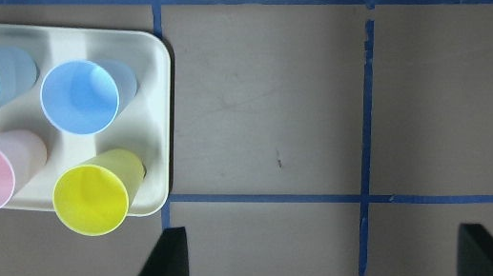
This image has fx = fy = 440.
- On which side of the tray @ <140, 130> do the gripper's jaws appear in the photo, left or right?
(1) right (2) left
- (1) right
- To line up with the IKEA cup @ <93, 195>, should the gripper slide right or left?
(1) right (2) left
- (2) left
- On the screen, to get to the IKEA cup, which vertical direction does the tray @ <140, 130> need to take?
(1) down (2) up
- (1) down
